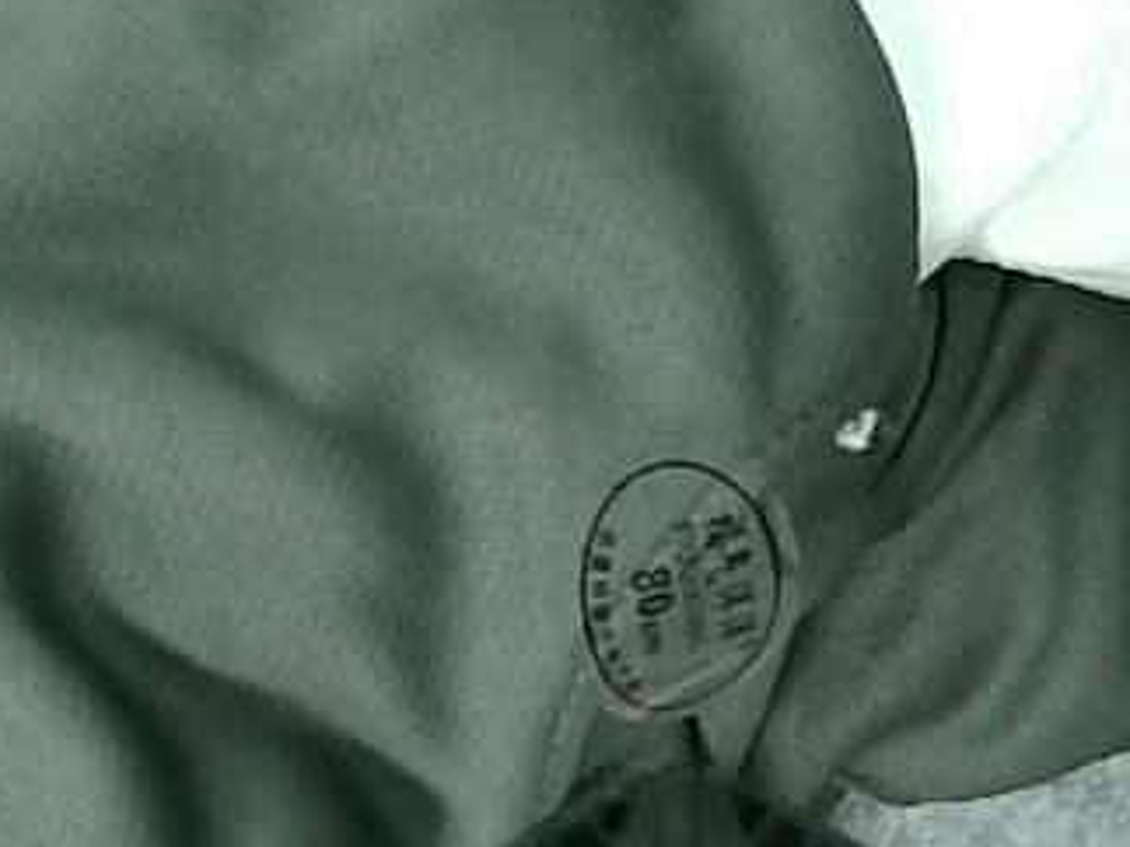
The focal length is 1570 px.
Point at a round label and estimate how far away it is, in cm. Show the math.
Pixel: (680, 558)
Edges: (582, 588), (778, 588)
Size in the image = 778 - 582 = 196 px
True size ≈ 2.1 cm
Depth = focal length × true size / size in the image = 1570 × 2.1 / 196 = 16.8 cm
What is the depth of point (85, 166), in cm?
14.1
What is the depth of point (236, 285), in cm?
14.6
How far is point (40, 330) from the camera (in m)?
0.142
